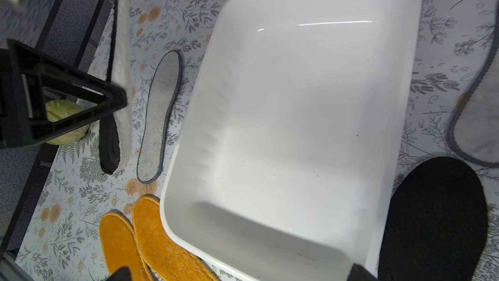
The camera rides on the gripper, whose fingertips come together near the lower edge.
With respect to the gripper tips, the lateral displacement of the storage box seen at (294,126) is 3.1 in to the right.
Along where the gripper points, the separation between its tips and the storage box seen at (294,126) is 9.0 in.
